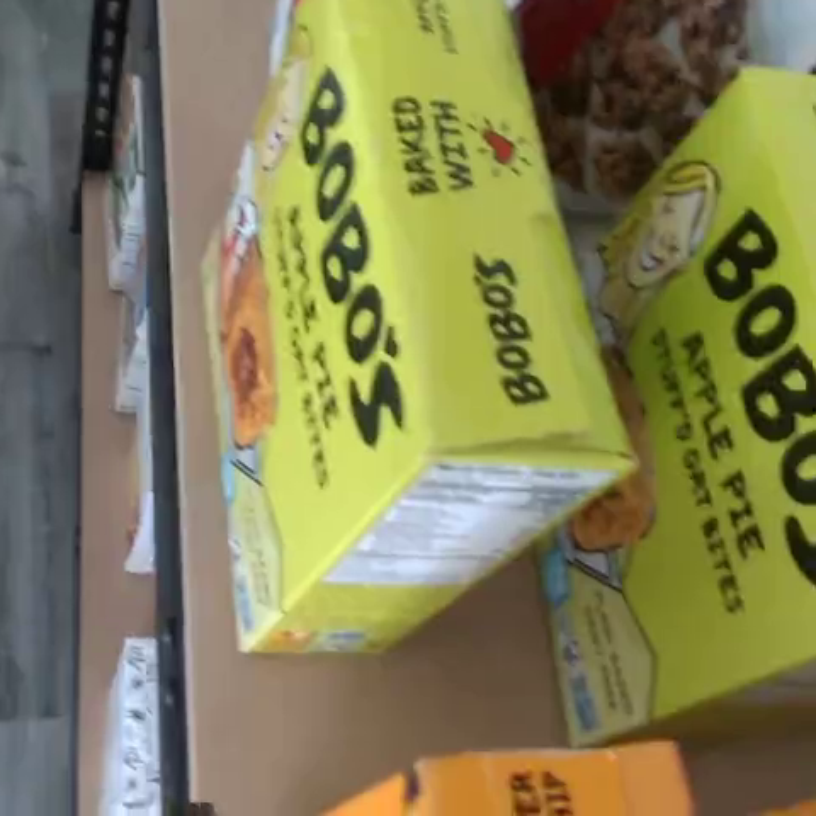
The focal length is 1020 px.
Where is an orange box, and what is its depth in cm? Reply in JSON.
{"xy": [631, 781], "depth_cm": 17.3}
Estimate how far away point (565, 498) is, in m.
0.226
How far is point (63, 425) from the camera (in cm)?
114.2
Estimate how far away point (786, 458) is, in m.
0.247
